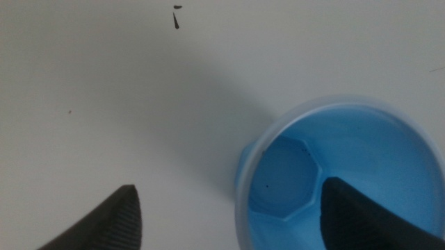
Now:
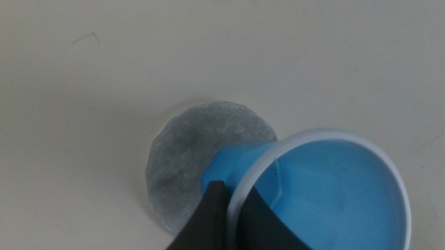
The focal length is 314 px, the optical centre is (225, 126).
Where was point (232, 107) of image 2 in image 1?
out of view
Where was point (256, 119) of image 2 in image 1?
out of view
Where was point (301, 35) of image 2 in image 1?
out of view
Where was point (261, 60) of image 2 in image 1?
out of view
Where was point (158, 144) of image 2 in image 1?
out of view
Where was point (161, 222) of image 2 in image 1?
out of view
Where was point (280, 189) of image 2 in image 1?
moved
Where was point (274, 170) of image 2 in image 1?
moved
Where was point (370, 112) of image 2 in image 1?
out of view
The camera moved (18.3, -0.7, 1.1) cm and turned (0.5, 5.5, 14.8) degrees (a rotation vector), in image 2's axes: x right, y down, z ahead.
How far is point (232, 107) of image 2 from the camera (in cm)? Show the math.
In image 1: out of view, so can't triangulate
Depth ≈ 21.3 cm
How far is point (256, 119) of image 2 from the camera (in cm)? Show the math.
In image 1: out of view, so can't triangulate
Depth ≈ 21.5 cm
